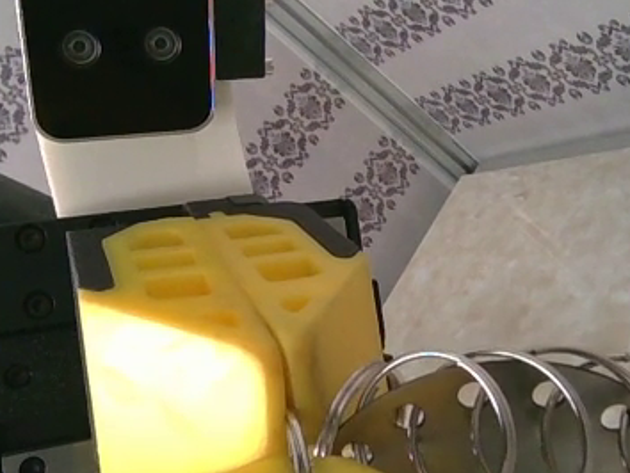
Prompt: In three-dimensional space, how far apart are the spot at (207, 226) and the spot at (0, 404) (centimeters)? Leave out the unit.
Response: 6.4

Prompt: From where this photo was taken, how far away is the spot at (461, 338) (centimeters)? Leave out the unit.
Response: 66.7

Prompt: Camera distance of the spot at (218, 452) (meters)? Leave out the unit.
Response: 0.096

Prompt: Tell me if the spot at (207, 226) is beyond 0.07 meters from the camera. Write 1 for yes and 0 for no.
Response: 1

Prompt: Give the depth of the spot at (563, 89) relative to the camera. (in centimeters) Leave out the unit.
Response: 69.9

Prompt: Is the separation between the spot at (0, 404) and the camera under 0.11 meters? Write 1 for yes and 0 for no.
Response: 0

